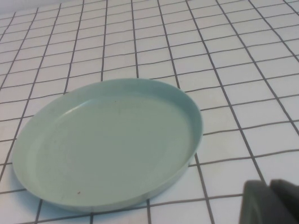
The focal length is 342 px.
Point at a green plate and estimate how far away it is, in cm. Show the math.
Position in the image: (105, 144)
Opposite edges: (13, 166), (202, 124)
Apparent span = sqrt((202 - 13)**2 + (166 - 124)**2) = 194 px
True span ~ 19.6 cm
Distance = focal length * true span / apparent span = 342 * 19.6 / 194 = 34.6 cm
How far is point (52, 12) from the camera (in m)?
0.720
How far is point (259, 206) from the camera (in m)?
0.098
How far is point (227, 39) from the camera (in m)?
0.519
